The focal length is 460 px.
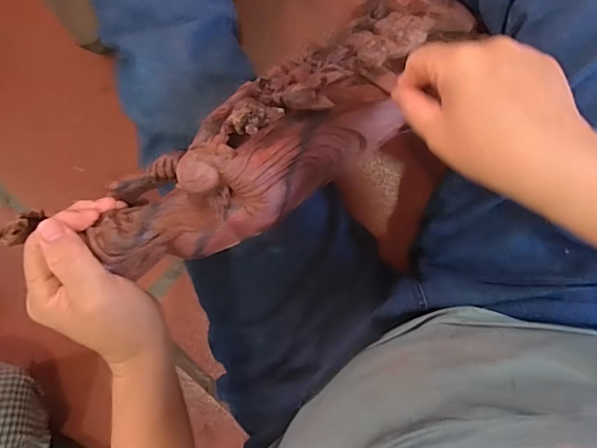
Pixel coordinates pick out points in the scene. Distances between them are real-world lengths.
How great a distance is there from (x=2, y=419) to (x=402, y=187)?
1.726 feet

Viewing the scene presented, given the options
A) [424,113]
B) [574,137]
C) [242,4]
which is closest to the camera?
[574,137]

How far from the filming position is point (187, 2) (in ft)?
1.186

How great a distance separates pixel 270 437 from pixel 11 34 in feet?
1.892

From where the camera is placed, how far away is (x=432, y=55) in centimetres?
25.7

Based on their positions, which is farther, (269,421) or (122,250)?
(269,421)

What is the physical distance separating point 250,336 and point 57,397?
18.70 inches

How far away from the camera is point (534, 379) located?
0.307 m

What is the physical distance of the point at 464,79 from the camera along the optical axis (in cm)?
23.9

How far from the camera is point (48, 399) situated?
69.5cm

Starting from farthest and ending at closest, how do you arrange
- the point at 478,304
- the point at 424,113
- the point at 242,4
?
the point at 242,4 > the point at 478,304 > the point at 424,113

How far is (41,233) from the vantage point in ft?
0.902

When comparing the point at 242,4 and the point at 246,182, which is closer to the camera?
the point at 246,182

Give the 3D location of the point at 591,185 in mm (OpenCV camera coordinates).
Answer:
(138, -20, 224)

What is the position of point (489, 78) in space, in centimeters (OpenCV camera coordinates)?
(9.8, -7.6, 23.5)

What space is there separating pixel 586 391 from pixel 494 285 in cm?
8.7

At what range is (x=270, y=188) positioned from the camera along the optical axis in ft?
1.001

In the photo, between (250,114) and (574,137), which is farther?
(250,114)

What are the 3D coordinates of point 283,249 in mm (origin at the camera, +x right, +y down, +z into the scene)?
(-14, 19, 389)

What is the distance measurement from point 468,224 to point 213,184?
0.703 ft

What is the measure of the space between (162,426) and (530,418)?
0.751 ft

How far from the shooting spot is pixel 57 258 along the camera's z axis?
27.2 centimetres

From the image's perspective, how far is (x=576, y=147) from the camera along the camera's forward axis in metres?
0.228
